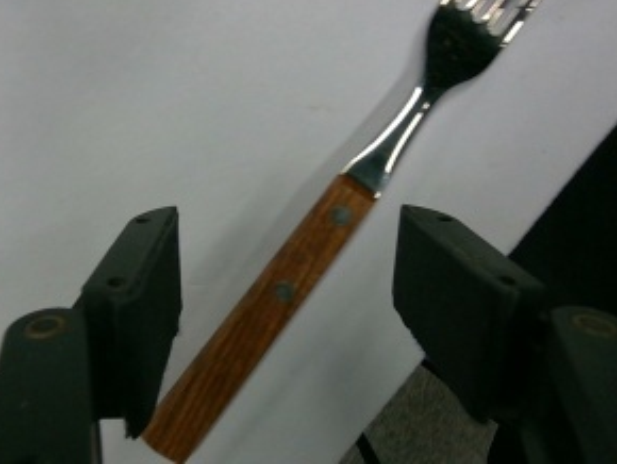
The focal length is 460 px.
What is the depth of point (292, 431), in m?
0.15
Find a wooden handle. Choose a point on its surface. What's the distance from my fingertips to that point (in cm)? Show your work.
Where the fingertips would meet: at (290, 239), depth ≈ 11.4 cm
Wooden handle: at (192, 405), depth ≈ 14.5 cm
Ahead = object depth − fingertip depth = 14.5 − 11.4 = 3.1 cm
Right of the fingertips ≈ -2.8 cm
Down from the fingertips ≈ 5.4 cm
Distance = √(ahead² + right² + down²) = √(3.1² + (-2.8)² + 5.4²) = 6.8 cm
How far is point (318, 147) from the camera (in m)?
0.14
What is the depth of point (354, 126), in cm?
14.5
